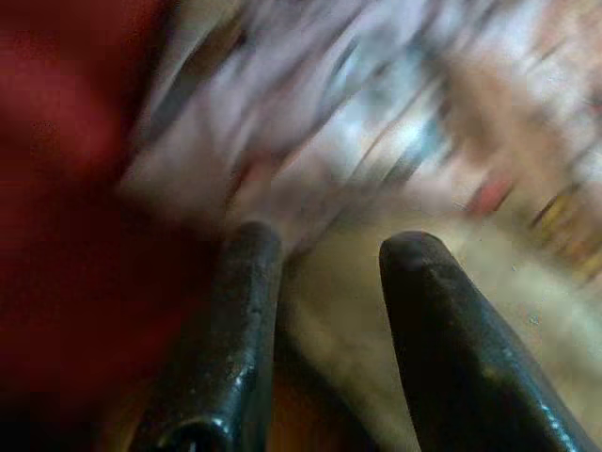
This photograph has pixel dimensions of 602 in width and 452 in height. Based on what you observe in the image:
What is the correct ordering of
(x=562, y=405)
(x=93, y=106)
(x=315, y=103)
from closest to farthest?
(x=562, y=405), (x=93, y=106), (x=315, y=103)

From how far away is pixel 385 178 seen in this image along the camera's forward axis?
295 millimetres

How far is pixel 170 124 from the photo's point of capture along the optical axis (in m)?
0.287

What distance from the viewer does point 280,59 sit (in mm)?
318

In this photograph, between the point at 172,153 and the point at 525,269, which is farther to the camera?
the point at 525,269

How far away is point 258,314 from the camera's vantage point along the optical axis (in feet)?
0.213

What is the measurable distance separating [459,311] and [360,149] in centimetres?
23.2

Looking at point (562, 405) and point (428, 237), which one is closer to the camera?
point (562, 405)

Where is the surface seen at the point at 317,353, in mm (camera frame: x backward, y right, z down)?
(-431, 17, 144)

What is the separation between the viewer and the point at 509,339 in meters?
0.060

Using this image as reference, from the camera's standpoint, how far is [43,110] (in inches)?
9.72

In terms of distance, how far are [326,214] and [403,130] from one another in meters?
0.096

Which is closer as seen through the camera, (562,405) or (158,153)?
(562,405)

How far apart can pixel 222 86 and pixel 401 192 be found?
0.538 ft

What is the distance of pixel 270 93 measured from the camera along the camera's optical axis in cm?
30.6

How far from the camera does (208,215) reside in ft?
1.028

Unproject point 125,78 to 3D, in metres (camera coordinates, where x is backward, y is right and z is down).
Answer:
(-0.275, -0.128, -0.107)

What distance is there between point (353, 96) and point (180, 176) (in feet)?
0.513

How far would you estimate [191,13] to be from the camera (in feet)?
0.880

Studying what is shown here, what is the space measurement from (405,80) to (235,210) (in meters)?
0.202

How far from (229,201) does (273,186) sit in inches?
1.52

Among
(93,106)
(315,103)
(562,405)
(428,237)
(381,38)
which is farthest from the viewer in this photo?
(381,38)

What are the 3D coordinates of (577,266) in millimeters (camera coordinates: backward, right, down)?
(-332, 241, 36)
